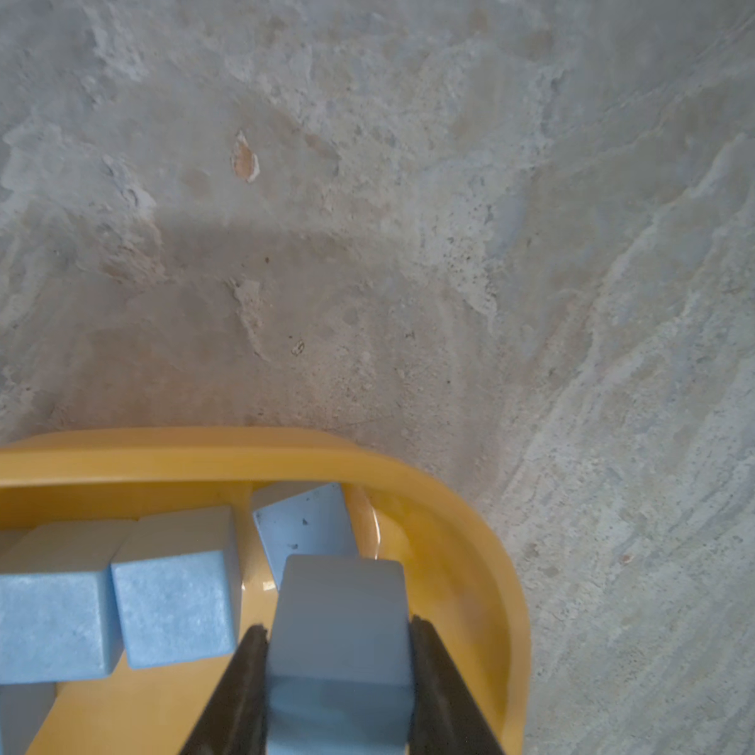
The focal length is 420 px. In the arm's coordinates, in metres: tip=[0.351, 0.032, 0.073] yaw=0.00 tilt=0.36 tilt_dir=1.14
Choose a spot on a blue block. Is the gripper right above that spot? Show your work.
Blue block: at (337, 613)
Where the gripper would land: (339, 640)
Offset right in the picture ≈ -0.001 m
Offset up in the picture ≈ 0.011 m
Picture right, in the arm's axes = (cos(yaw), sin(yaw)) = (cos(0.00), sin(0.00)) = (1.000, 0.000)
Picture up, in the arm's axes = (-sin(yaw), cos(yaw)) = (0.000, 1.000)
Move = offset right × picture right + offset up × picture up = -0.001 × (1.000, 0.000) + 0.011 × (0.000, 1.000) = (-0.001, 0.011) m
Goal = tip + move = (0.351, 0.032) + (-0.001, 0.011) = (0.350, 0.043) m
Length of the move = √((-0.001)² + 0.011²) = 0.011 m
Lined up (within 0.02 m)? 0.011 < 0.02, so yes
